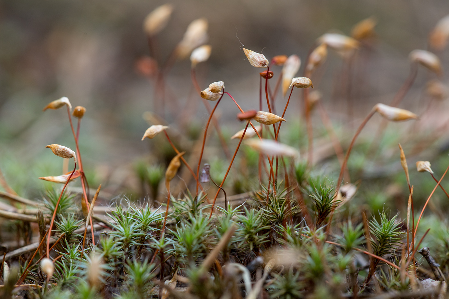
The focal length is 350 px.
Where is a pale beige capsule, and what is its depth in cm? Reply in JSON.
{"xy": [272, 147], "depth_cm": 4.0}
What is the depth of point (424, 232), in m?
0.063
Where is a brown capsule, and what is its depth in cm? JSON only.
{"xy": [394, 113], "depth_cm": 5.5}
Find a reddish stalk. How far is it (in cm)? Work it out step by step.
Pixel: (205, 140)
Edges: (196, 193), (223, 87)
Span in the image = √((223 - 196)² + (193 - 87)²) = 109 px
Real span ≈ 1.7 cm
Depth = focal length · real span / span in the image = 350 · 1.7 / 109 = 5.5 cm
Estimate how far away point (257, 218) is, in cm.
5.1
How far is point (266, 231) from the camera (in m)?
0.052
